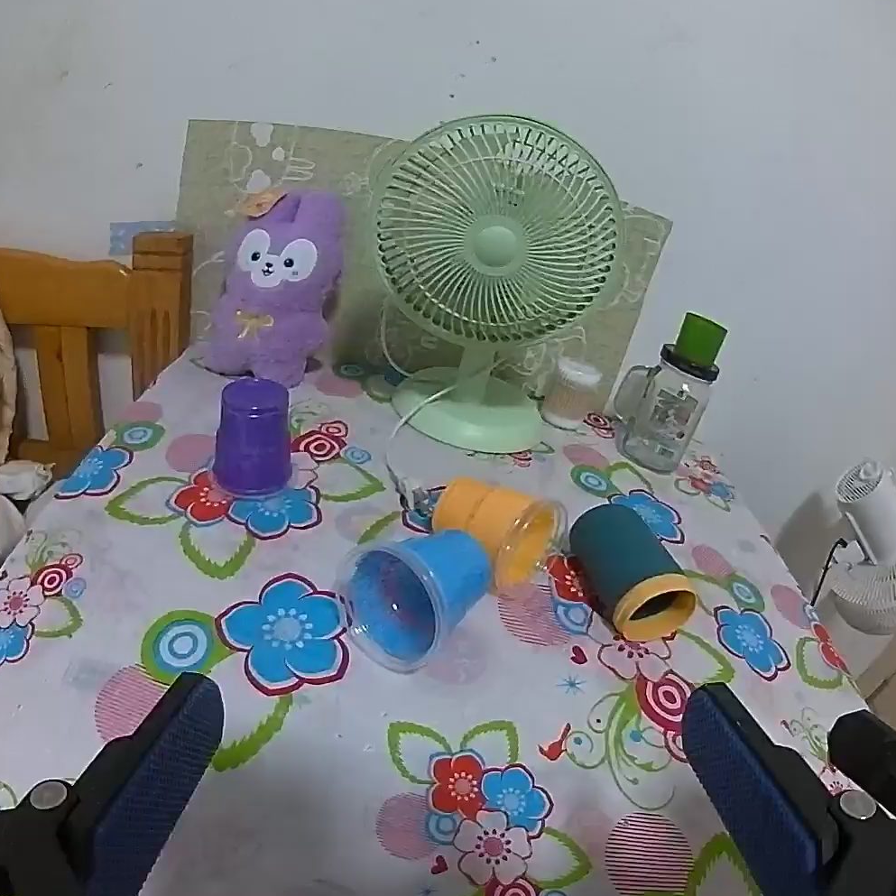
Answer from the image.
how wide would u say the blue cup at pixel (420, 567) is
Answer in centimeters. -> About 9.5 cm.
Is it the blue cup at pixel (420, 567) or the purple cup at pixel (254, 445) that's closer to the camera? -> The blue cup.
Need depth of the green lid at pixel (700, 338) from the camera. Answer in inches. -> About 21.6 in.
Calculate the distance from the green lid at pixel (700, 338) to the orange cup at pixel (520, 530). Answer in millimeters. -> About 361 mm.
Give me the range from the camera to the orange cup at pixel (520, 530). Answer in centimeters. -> About 36.8 cm.
